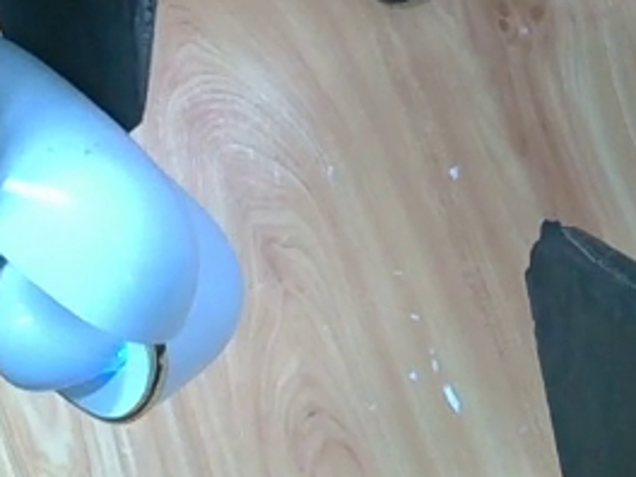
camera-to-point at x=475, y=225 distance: 0.334 m.
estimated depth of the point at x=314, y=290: 0.339 m.
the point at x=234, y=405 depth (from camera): 0.341 m.
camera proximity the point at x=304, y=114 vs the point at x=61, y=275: The point at x=61, y=275.
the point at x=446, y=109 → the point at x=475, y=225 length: 0.038 m.
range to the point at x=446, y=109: 0.337 m.
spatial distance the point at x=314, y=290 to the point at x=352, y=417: 0.042 m.
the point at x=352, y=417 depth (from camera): 0.335 m.
